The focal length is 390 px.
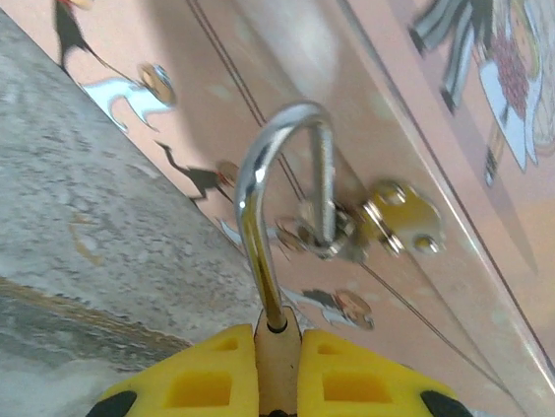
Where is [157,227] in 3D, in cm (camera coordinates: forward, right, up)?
(12.6, -3.9, -0.6)

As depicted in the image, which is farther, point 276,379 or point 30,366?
point 30,366

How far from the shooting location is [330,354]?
0.251ft

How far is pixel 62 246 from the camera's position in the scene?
10.5 centimetres

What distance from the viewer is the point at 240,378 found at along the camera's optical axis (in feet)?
0.221

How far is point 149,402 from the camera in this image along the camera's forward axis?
0.061 meters

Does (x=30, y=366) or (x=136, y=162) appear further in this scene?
(x=136, y=162)

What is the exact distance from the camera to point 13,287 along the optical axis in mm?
96

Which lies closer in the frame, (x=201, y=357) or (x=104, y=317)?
(x=201, y=357)

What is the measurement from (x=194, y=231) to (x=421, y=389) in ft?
0.300

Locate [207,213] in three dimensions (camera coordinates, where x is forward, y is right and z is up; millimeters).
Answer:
(135, -25, -2)

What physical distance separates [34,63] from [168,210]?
57 mm

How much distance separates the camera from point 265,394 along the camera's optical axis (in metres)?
0.073

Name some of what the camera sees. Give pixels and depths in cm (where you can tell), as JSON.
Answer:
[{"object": "hasp", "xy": [399, 221]}, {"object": "padlock", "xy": [277, 364], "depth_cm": 7.8}]

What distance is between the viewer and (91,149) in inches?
4.46

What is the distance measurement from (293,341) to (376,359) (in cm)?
1.8

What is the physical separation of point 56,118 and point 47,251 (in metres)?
0.038

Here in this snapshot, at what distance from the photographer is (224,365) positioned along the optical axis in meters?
0.072
